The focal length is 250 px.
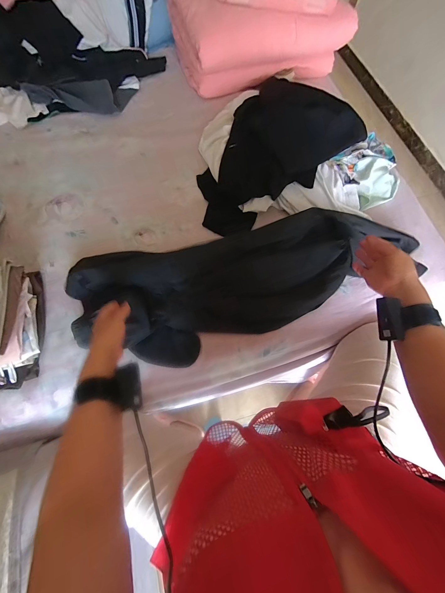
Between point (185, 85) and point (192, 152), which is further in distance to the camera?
point (185, 85)

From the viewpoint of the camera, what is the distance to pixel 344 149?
2.410 feet

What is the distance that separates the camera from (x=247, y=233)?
2.322 ft

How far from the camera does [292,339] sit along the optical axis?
2.141ft

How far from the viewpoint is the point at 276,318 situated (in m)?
0.69

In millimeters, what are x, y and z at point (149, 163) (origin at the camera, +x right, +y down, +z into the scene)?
(-242, -439, 821)

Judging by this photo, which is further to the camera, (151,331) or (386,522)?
(151,331)

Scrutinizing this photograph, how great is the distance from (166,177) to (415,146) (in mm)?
1614

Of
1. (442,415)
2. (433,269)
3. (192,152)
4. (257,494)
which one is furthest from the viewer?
(192,152)

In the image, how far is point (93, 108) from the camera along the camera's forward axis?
0.90 meters

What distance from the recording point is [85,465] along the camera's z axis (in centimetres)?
31.3

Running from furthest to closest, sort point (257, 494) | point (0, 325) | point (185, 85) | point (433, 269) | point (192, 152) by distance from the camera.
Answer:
point (185, 85)
point (192, 152)
point (433, 269)
point (0, 325)
point (257, 494)

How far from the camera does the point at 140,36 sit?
98.2 cm

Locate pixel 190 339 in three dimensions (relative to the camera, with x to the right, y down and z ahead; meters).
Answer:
(-0.081, 0.107, 0.622)

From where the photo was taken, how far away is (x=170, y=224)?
735 mm

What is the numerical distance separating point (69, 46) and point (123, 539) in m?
1.41

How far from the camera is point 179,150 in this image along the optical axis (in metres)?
0.83

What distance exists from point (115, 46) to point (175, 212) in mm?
782

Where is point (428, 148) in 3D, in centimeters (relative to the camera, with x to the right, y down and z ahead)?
(119.5, -85.8, 144.0)

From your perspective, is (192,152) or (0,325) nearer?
(0,325)

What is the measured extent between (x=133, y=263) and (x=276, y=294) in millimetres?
396

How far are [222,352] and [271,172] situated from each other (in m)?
0.50

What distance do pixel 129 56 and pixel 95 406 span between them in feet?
4.15
